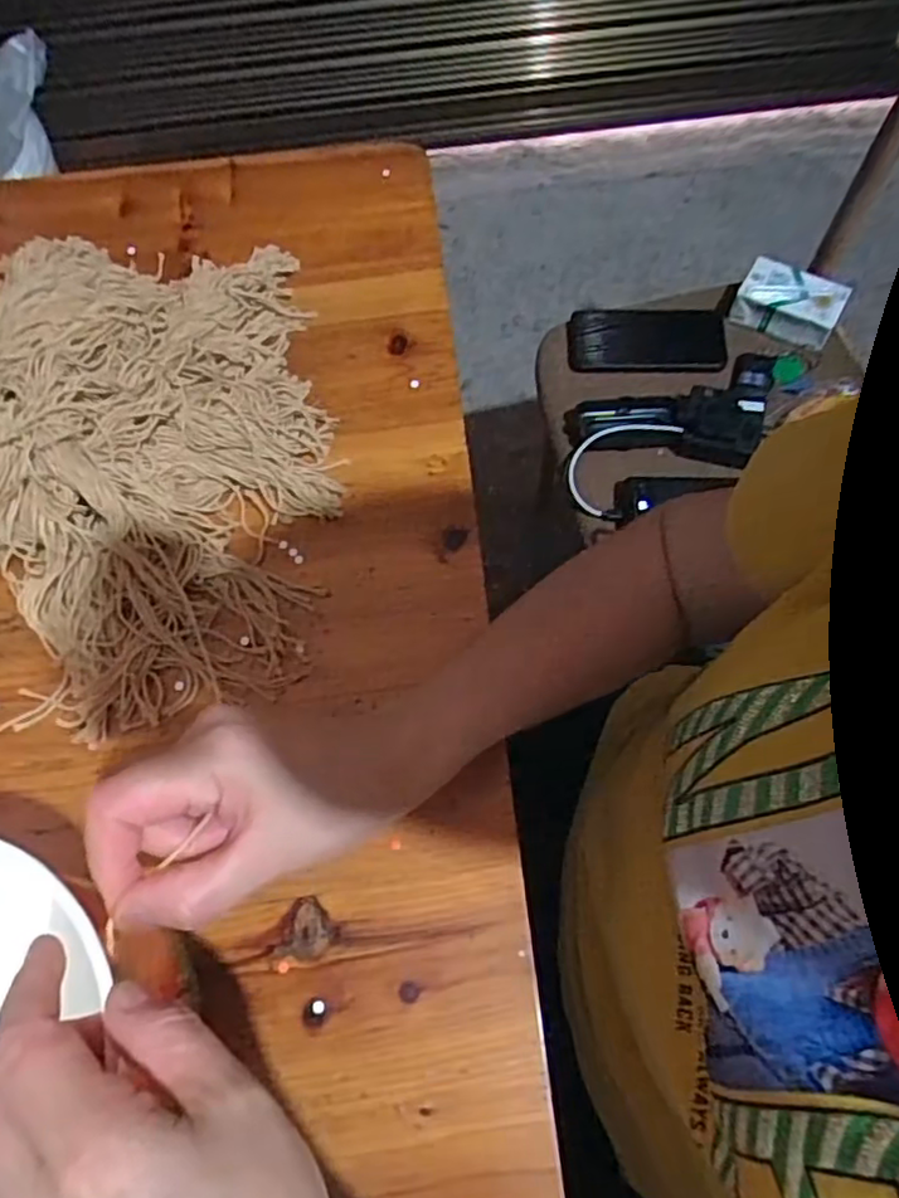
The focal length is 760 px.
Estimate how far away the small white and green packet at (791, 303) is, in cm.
84.0
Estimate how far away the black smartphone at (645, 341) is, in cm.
85.4
